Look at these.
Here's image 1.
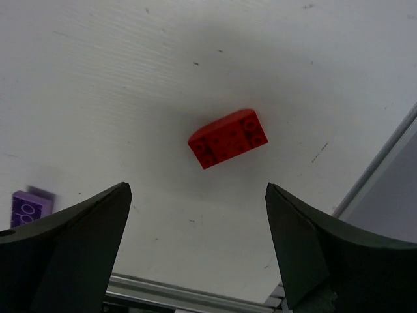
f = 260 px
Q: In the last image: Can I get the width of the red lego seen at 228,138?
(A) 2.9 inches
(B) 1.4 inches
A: B
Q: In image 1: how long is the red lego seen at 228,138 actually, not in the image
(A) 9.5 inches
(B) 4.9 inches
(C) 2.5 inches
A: C
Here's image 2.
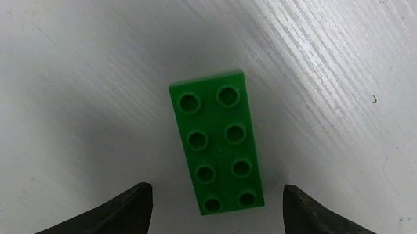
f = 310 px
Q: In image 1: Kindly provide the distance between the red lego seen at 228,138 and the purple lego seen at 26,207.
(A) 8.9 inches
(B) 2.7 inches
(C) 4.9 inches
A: A
